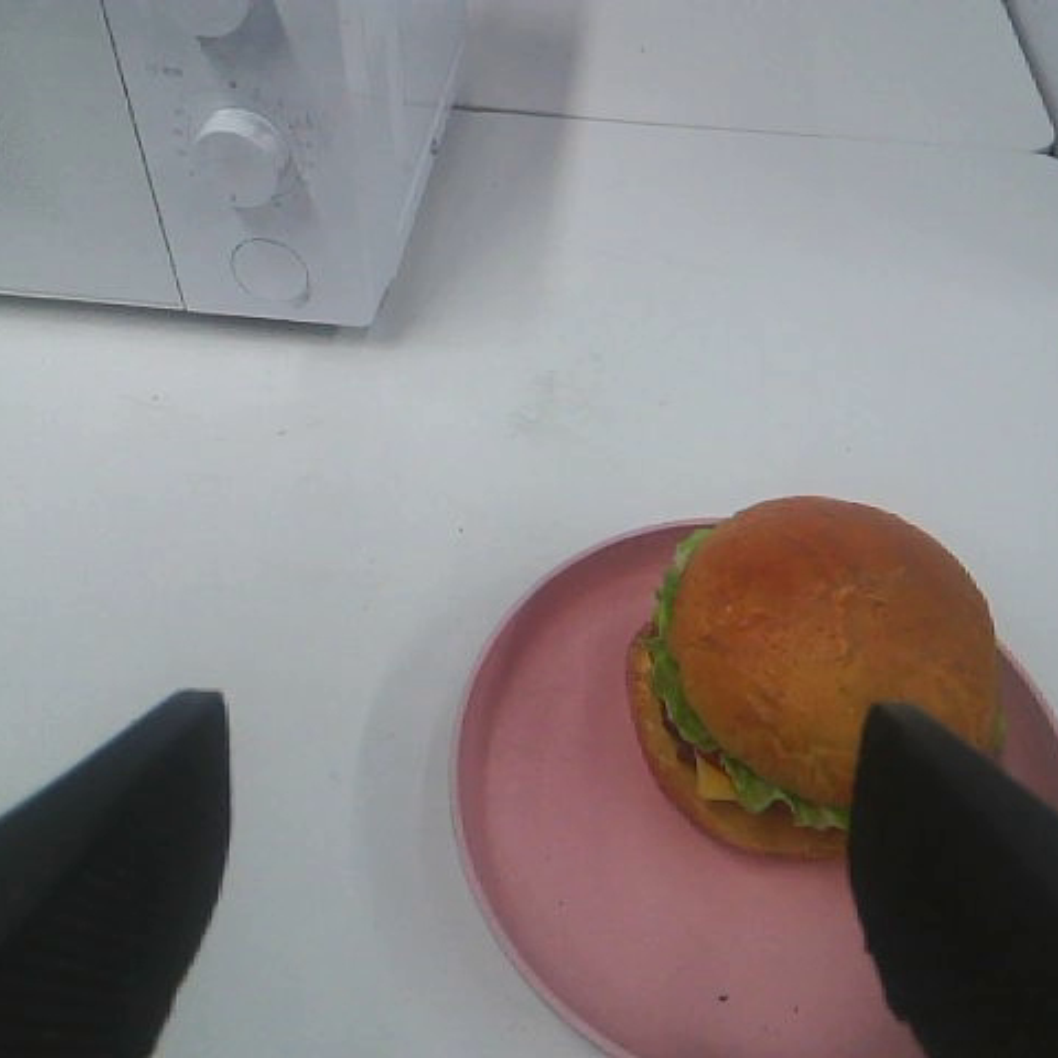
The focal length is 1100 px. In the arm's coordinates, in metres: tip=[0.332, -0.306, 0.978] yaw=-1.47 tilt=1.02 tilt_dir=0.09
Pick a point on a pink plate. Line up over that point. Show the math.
Pink plate: at (576, 882)
Where the gripper would land: below the picture
Offset right in the picture ≈ 0.017 m
Offset up in the picture ≈ 0.069 m
Picture right, in the arm's axes = (cos(yaw), sin(yaw)) = (cos(-1.47), sin(-1.47)) = (0.101, -0.995)
Picture up, in the arm's axes = (-sin(yaw), cos(yaw)) = (0.995, 0.101)
Move = offset right · picture right + offset up · picture up = 0.017 · (0.101, -0.995) + 0.069 · (0.995, 0.101) = (0.070, -0.010) m
Target = tip + move = (0.332, -0.306) + (0.070, -0.010) = (0.402, -0.316) m
Length of the move = √(0.070² + (-0.010)²) = 0.071 m
Lined up already (within 0.02 m)? 0.071 ≥ 0.02, so no
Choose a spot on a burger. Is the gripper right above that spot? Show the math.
Burger: at (821, 673)
Where the gripper would land: below the picture
Offset right in the picture ≈ 0.081 m
Offset up in the picture ≈ 0.097 m
Picture right, in the arm's axes = (cos(yaw), sin(yaw)) = (cos(-1.47), sin(-1.47)) = (0.101, -0.995)
Picture up, in the arm's axes = (-sin(yaw), cos(yaw)) = (0.995, 0.101)
Move = offset right · picture right + offset up · picture up = 0.081 · (0.101, -0.995) + 0.097 · (0.995, 0.101) = (0.105, -0.071) m
Target = tip + move = (0.332, -0.306) + (0.105, -0.071) = (0.437, -0.377) m
Length of the move = √(0.105² + (-0.071)²) = 0.127 m
Lined up (within 0.02 m)? 0.127 ≥ 0.02, so no
